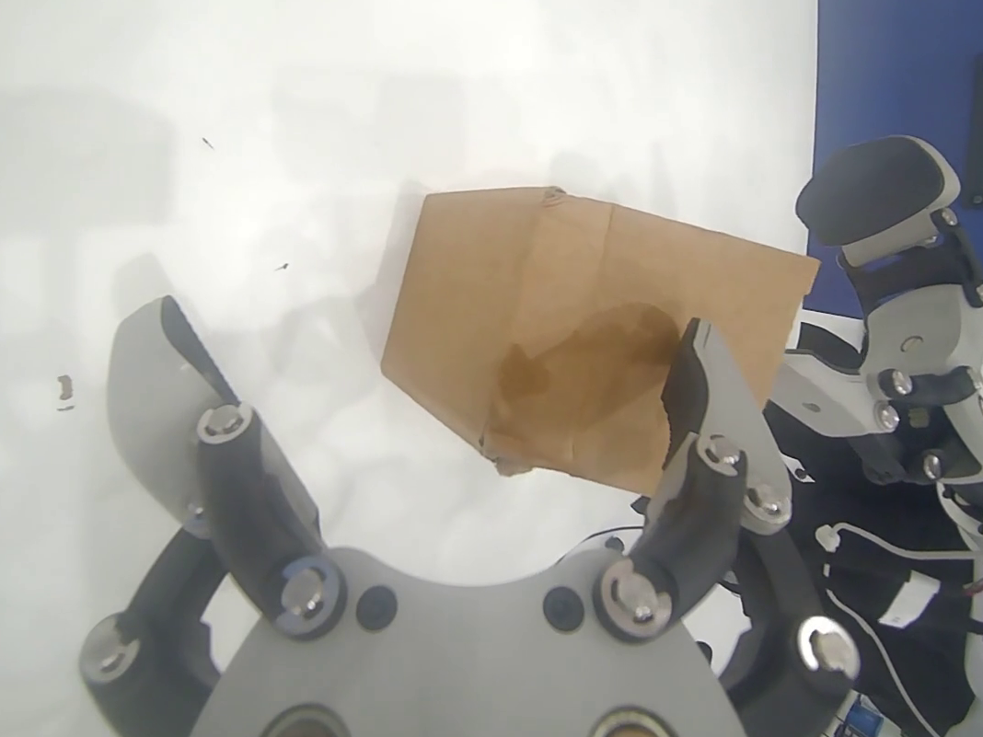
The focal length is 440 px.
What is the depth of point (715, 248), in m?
0.12
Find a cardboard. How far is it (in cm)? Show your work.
Pixel: (543, 312)
Edge pixels: (556, 468), (627, 208)
Apparent size = √((627 − 556)² + (468 − 208)²) = 270 px
Real size ≈ 7.7 cm
Depth = focal length × real size ÷ apparent size = 440 × 7.7 ÷ 270 = 12.5 cm
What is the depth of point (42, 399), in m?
0.13
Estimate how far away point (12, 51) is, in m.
0.11
